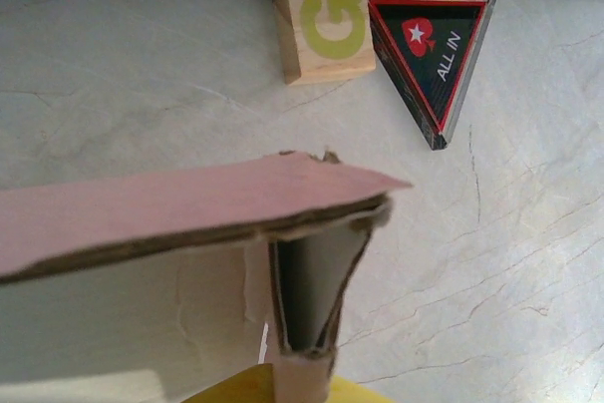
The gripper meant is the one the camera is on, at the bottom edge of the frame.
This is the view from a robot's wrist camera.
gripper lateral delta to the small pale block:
Right 1.2 cm
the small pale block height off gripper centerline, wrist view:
Up 7.7 cm
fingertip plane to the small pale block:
7.9 cm
